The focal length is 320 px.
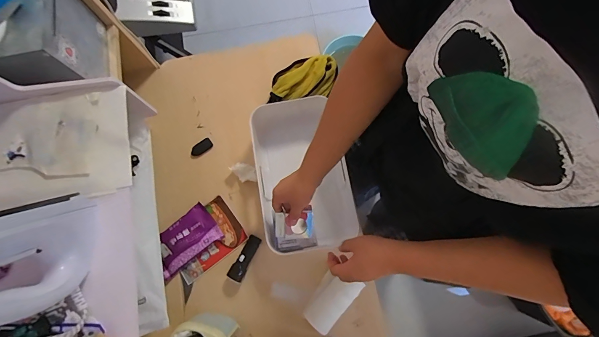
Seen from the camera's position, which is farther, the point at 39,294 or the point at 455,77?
the point at 39,294

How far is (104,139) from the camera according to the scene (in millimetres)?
440

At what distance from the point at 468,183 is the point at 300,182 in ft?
0.868

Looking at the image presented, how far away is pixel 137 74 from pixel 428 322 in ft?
4.432

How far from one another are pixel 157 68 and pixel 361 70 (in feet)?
1.893

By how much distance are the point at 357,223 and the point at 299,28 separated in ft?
3.991

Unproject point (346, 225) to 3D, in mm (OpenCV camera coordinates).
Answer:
(98, 118, 654)

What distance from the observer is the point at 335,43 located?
1.406m

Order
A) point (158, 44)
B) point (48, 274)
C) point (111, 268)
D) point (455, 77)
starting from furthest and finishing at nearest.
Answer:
1. point (158, 44)
2. point (111, 268)
3. point (48, 274)
4. point (455, 77)

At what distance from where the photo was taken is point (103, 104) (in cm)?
44.8

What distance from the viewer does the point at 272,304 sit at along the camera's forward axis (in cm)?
64.8

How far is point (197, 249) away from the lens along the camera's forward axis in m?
0.661

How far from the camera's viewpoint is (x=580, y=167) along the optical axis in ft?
0.618

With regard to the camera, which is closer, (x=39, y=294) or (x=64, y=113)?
(x=39, y=294)

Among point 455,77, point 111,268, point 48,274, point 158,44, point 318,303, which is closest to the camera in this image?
point 455,77

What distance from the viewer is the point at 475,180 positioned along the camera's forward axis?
0.289 m

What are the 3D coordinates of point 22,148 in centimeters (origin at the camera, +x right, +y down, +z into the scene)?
(-37.5, -2.7, 43.6)

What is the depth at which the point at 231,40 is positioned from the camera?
156.9 centimetres

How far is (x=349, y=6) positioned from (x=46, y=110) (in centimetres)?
144.1

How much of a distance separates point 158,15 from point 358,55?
0.716 metres

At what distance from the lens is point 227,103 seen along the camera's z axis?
0.775 meters

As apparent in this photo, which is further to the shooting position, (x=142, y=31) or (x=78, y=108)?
(x=142, y=31)

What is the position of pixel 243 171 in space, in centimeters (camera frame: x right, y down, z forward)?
(-12.0, 0.6, 68.6)
